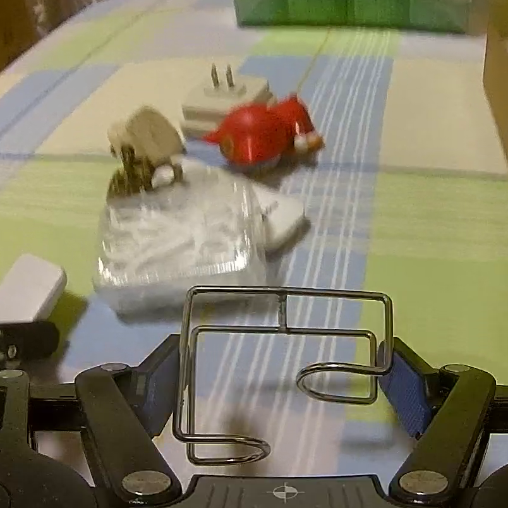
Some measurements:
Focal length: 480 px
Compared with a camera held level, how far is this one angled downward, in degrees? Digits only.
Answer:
46
